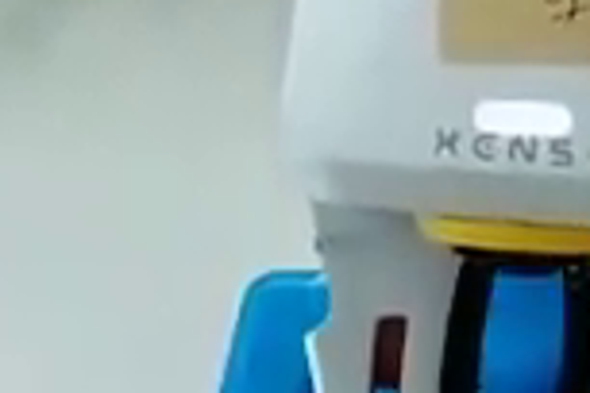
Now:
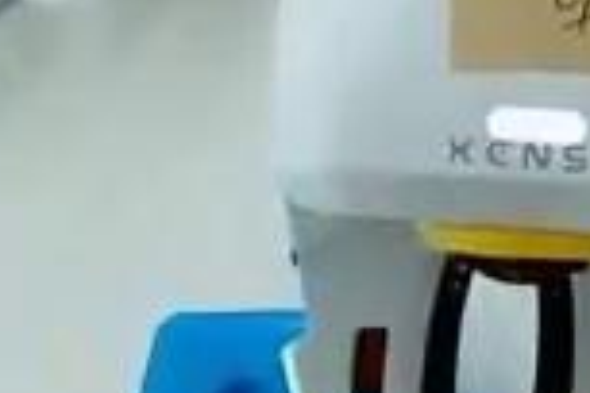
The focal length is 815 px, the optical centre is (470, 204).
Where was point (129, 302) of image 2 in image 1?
[179, 267]
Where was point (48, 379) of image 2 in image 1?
[72, 356]
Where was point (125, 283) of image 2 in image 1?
[174, 245]
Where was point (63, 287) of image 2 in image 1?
[93, 247]
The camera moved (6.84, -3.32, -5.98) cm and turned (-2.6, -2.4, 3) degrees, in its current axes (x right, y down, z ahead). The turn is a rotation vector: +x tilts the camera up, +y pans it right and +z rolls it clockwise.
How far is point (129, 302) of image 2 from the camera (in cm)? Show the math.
In image 1: (179, 267)
Lens distortion: too large to triangulate
Depth by eye ≈ 39.3 cm
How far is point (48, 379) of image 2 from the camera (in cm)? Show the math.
In image 1: (72, 356)
Lens distortion: too large to triangulate
Depth by eye ≈ 36.9 cm
